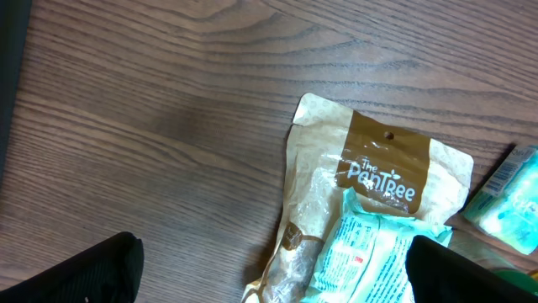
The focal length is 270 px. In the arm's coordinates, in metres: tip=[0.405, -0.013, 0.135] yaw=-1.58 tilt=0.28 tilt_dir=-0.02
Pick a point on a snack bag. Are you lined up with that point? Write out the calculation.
Snack bag: at (406, 172)
Going straight down, the gripper lands at: (267, 162)
Offset right in the picture ≈ 0.107 m
Offset up in the picture ≈ -0.001 m
Picture right, in the arm's axes = (cos(yaw), sin(yaw)) = (cos(-1.58), sin(-1.58)) = (-0.009, -1.000)
Picture up, in the arm's axes = (-sin(yaw), cos(yaw)) = (1.000, -0.009)
Move = offset right · picture right + offset up · picture up = 0.107 · (-0.009, -1.000) + (-0.001) · (1.000, -0.009) = (-0.002, -0.107) m
New position = tip + move = (0.405, -0.013) + (-0.002, -0.107) = (0.403, -0.120) m
Length of the move = √((-0.002)² + (-0.107)²) = 0.107 m
Lined up (within 0.02 m)? 0.107 ≥ 0.02, so no
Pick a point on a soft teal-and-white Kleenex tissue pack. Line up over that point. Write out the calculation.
Soft teal-and-white Kleenex tissue pack: at (501, 210)
Going straight down, the gripper lands at: (267, 162)
Offset right in the picture ≈ 0.183 m
Offset up in the picture ≈ -0.029 m
Picture right, in the arm's axes = (cos(yaw), sin(yaw)) = (cos(-1.58), sin(-1.58)) = (-0.009, -1.000)
Picture up, in the arm's axes = (-sin(yaw), cos(yaw)) = (1.000, -0.009)
Move = offset right · picture right + offset up · picture up = 0.183 · (-0.009, -1.000) + (-0.029) · (1.000, -0.009) = (-0.031, -0.183) m
New position = tip + move = (0.405, -0.013) + (-0.031, -0.183) = (0.374, -0.196) m
Length of the move = √((-0.031)² + (-0.183)²) = 0.186 m
Lined up before moving (within 0.02 m)? 0.186 ≥ 0.02, so no
